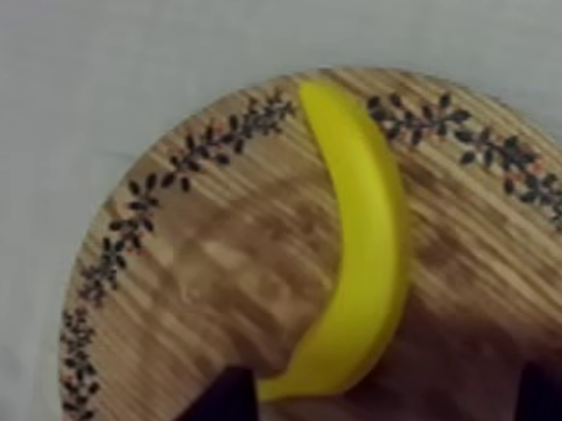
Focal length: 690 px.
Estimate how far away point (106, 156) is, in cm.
39.5
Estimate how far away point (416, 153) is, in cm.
34.4
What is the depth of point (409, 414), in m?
0.337
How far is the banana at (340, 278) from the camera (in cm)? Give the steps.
True span: about 14.5 cm
Opposite edges: (324, 395), (364, 109)
Span in pixels = sqrt((364 - 324)^2 + (395 - 109)^2) = 289 px
Distance = focal length * true span / span in pixels = 690 * 14.5 / 289 = 34.6 cm
